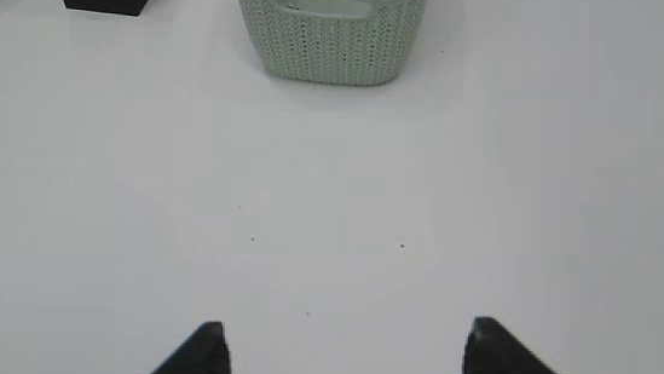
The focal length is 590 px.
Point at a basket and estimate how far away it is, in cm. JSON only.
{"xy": [329, 30], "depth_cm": 44.2}
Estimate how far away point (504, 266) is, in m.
0.40
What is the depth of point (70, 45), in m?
0.53
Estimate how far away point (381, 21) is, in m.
0.43
